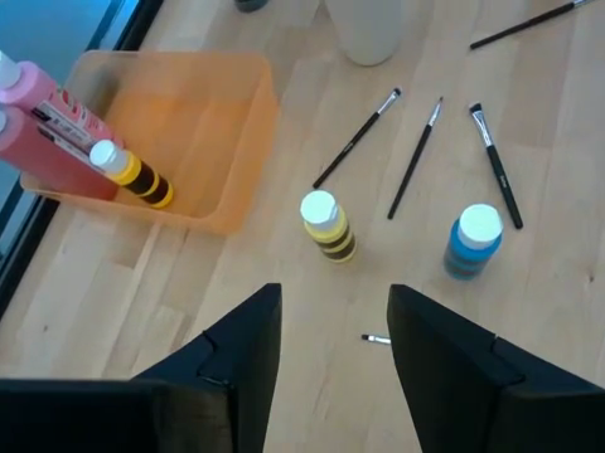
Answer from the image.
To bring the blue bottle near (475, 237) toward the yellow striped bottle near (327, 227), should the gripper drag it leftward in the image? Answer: yes
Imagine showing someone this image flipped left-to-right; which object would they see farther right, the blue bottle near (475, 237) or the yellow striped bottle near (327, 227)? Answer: the yellow striped bottle
